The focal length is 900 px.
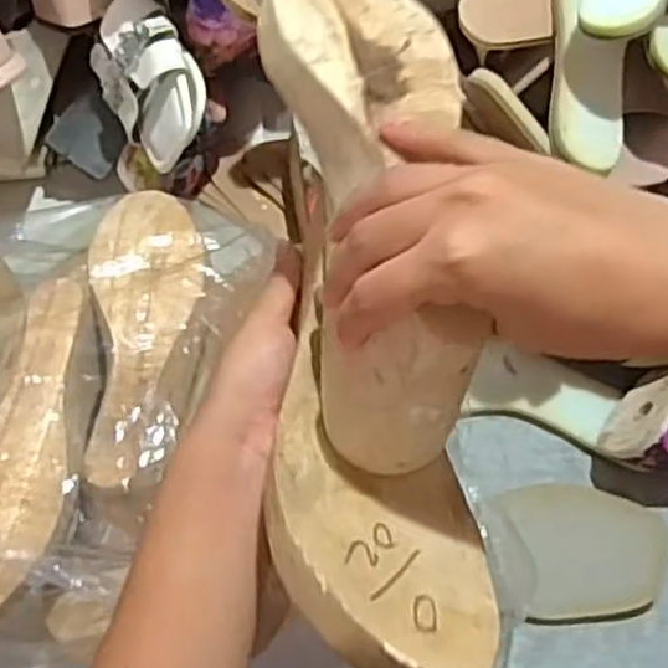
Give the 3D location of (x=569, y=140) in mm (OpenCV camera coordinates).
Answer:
(151, -125, 567)

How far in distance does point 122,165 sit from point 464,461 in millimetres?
344

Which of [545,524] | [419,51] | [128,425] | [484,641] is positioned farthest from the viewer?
[545,524]

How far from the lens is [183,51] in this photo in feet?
2.05

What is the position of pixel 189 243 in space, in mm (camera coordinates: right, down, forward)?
(-94, -59, 582)

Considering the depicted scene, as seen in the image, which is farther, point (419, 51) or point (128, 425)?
point (128, 425)

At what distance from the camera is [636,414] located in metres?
0.61

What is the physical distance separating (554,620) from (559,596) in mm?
15

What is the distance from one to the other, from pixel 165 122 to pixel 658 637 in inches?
18.55

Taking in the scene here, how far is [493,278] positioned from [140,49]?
0.43 metres

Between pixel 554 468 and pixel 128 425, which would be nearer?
pixel 128 425

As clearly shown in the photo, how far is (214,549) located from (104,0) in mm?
430

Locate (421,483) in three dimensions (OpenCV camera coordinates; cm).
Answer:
(3.6, 6.0, 38.0)

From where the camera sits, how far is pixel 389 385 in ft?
1.09

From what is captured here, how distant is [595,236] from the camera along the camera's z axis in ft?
0.93

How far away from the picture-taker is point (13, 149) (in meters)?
0.68

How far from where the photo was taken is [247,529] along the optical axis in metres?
0.39

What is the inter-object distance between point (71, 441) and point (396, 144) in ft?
0.94

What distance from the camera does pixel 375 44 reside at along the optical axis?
371 millimetres

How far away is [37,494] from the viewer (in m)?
0.51

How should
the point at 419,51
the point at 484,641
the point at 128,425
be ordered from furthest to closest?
the point at 128,425 > the point at 419,51 > the point at 484,641

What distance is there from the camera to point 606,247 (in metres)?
0.28

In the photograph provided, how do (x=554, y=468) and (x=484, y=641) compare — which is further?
(x=554, y=468)
